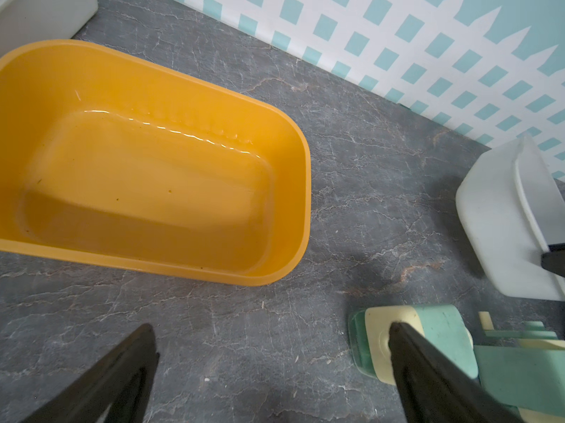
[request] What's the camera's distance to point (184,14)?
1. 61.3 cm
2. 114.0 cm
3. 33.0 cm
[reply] 3
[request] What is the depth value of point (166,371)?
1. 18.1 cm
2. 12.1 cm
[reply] 1
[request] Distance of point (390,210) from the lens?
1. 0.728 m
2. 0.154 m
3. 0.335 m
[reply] 3
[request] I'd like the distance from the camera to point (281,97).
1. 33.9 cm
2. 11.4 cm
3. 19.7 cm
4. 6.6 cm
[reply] 1
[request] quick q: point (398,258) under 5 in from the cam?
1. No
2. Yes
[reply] 1
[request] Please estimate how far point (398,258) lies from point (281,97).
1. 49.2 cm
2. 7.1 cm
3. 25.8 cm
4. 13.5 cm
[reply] 3
